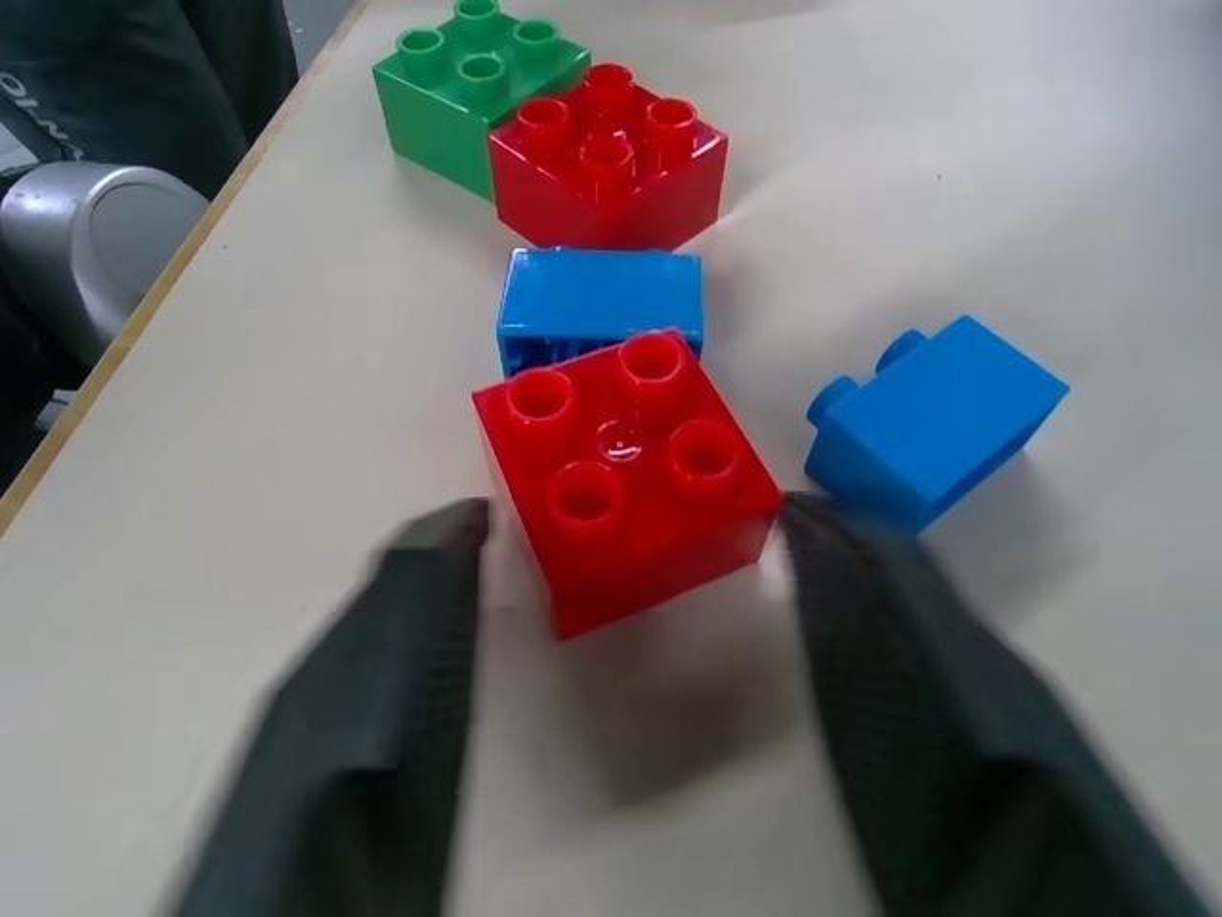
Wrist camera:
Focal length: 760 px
Give me the direct distance from the blue brick seen at (936, 419) to the red brick seen at (625, 474). Tell me briefly.
Roughly 1.7 inches.
What's the distance from my viewpoint to the red brick seen at (625, 474)? Tell me briefly.
Around 3.7 inches.
will need to grip the red brick seen at (625, 474), how wide is it
Tell me briefly.
1.2 inches
